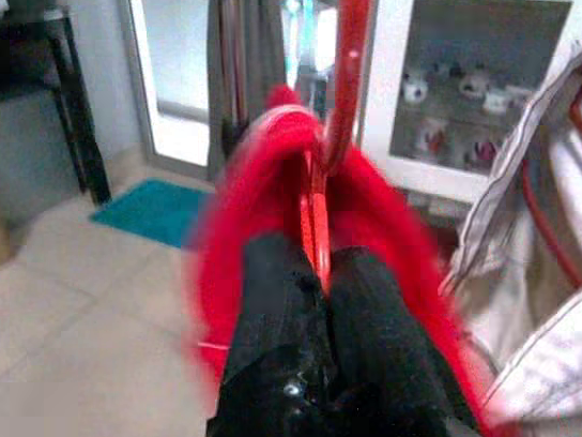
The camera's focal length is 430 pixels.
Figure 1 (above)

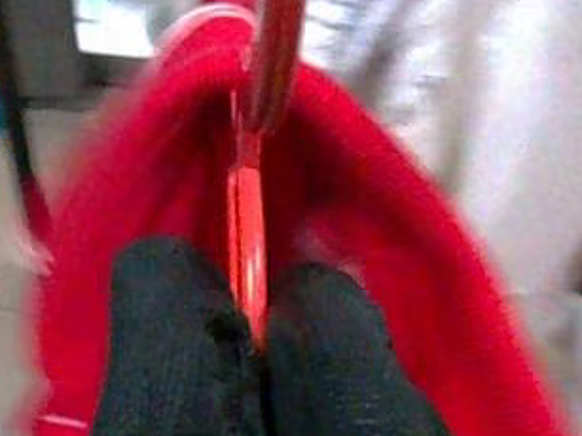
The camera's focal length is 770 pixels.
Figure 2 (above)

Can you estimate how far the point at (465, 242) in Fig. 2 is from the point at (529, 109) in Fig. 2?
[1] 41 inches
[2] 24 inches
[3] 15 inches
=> [3]
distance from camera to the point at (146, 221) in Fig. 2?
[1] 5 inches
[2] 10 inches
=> [1]
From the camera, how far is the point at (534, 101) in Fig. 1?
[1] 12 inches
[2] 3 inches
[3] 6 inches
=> [1]
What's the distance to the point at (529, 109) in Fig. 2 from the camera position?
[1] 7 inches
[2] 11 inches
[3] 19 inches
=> [3]
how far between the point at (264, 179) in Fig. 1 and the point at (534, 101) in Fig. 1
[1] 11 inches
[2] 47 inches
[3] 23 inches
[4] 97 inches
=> [1]
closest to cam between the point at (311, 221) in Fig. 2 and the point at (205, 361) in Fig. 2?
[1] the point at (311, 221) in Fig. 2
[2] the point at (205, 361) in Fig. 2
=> [2]
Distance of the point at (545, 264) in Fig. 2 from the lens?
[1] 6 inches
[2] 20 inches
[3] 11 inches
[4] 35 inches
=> [2]
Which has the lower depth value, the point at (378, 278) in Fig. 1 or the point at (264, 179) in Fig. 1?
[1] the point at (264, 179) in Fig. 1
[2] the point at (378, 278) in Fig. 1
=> [2]
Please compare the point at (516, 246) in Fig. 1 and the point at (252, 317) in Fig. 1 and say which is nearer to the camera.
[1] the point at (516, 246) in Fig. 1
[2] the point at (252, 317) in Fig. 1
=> [2]
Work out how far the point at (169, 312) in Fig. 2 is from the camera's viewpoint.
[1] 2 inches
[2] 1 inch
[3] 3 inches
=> [3]
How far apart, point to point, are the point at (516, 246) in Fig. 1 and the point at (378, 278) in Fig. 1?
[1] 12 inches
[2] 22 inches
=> [1]
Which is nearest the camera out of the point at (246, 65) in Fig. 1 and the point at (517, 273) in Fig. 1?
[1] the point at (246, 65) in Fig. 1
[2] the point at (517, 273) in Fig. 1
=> [2]
